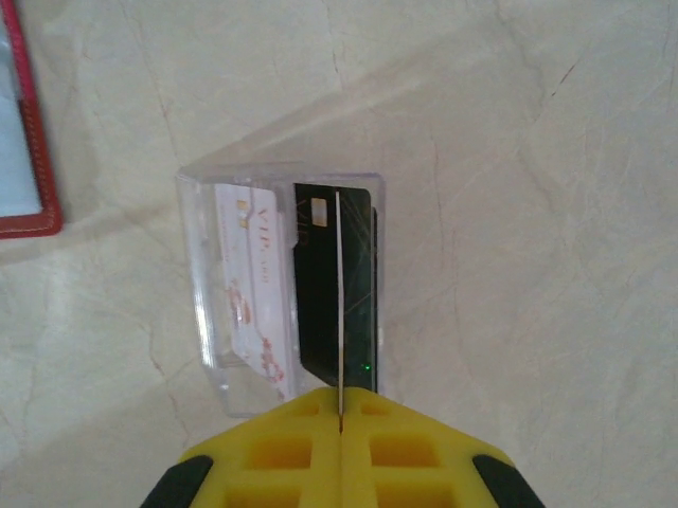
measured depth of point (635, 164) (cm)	22
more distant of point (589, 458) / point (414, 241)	point (589, 458)
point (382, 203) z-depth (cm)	21
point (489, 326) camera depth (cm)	24
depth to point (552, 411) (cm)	26
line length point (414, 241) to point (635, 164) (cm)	13
